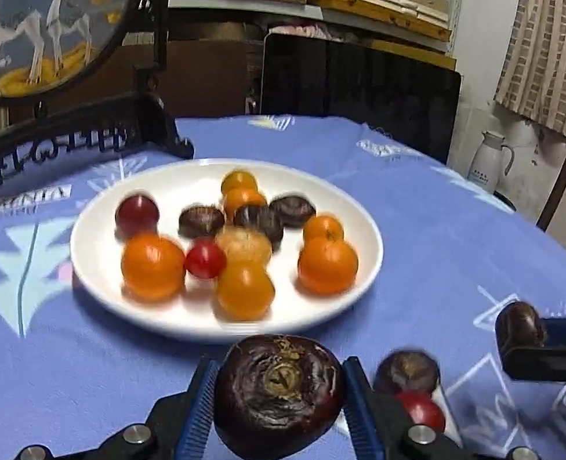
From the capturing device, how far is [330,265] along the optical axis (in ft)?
0.812

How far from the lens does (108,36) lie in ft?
1.250

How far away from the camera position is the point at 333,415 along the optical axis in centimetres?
9.6

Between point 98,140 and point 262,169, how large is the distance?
24.7 centimetres

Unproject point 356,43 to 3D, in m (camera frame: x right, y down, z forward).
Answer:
(0.321, -0.838, 1.409)

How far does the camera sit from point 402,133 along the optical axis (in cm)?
149.6

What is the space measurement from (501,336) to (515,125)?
5.283 feet

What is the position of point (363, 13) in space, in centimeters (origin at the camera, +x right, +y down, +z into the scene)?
(31.8, -87.7, 121.6)

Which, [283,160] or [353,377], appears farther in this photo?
[283,160]

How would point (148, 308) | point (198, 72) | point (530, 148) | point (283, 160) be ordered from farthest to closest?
point (530, 148), point (198, 72), point (283, 160), point (148, 308)

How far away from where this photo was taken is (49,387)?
0.167 m

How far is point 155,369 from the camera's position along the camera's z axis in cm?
19.6

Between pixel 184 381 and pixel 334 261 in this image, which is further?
pixel 334 261

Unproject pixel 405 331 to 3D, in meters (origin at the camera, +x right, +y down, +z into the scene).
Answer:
(0.094, 0.076, 0.254)

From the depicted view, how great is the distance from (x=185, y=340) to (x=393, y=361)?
0.134 metres

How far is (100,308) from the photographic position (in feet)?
0.755

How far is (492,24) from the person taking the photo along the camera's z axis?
1.302 m

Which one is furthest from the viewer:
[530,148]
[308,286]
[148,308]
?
[530,148]

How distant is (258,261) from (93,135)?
0.339 m

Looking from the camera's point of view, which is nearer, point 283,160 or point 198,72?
point 283,160

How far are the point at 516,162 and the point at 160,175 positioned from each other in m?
1.563

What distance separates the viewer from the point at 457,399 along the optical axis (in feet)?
0.660

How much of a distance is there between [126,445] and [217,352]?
0.150m
